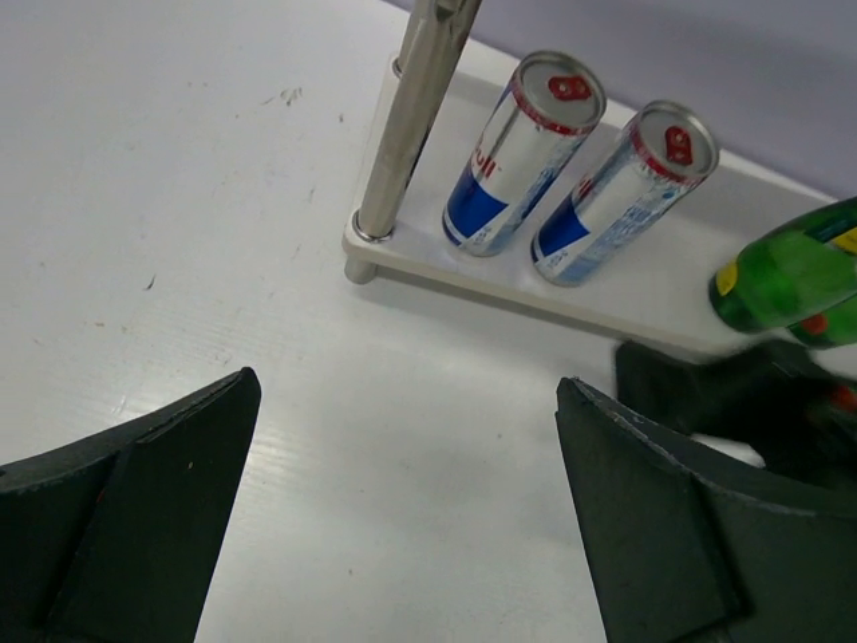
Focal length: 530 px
Let me check the distance from the green bottle at [796, 271] to the can at [552, 103]. Use a full sentence. The can at [552, 103] lies at a distance from the green bottle at [796, 271] of about 22.1 cm.
What would you say the width of the can at [552, 103] is? Use a full sentence. The physical width of the can at [552, 103] comes out to 4.8 cm.
How much does the can at [552, 103] measure along its longest side? Use a full sentence. The span of the can at [552, 103] along its longest direction is 13.3 cm.
